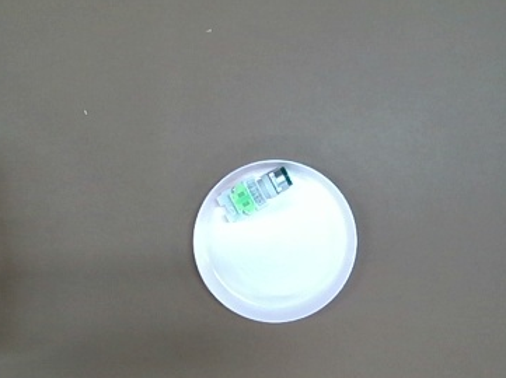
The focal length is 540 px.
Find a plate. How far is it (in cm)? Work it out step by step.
Pixel: (276, 263)
Edges: (217, 184), (332, 298)
Span in the image = sqrt((332 - 217)^2 + (298 - 184)^2) = 162 px
Physical span: about 18.4 cm
Distance from the camera = focal length * physical span / span in the image = 540 * 18.4 / 162 = 61.3 cm
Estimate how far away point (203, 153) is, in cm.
62.0
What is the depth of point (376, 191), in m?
0.621
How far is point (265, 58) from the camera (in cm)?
60.5
